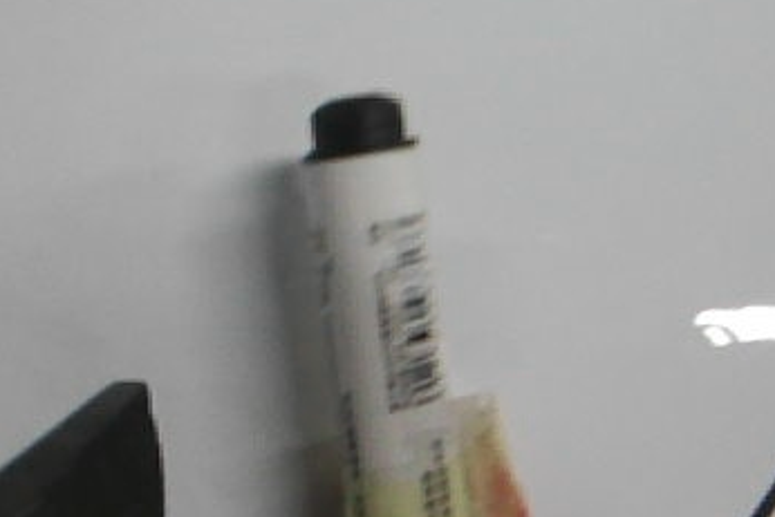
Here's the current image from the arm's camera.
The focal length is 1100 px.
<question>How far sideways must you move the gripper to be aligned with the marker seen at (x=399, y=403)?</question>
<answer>1.3 centimeters left</answer>
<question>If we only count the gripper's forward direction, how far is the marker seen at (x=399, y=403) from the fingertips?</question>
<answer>3.2 centimeters</answer>
